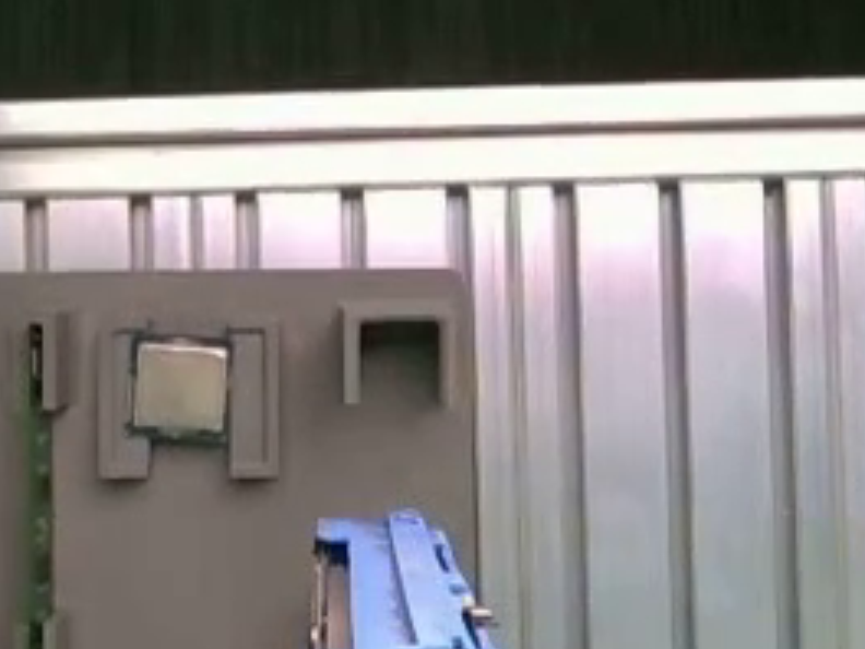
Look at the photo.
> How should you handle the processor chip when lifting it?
Gently, by its edges.
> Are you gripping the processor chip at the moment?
No, nothing is gripping it.
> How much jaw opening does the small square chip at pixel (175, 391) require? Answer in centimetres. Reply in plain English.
3.4 cm, roughly.
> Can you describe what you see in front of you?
A grey plate with raised holders, one of them containing a square metal-topped chip, sits on a ribbed metal surface, with a green strip at the left and a blue plastic part at the bottom.
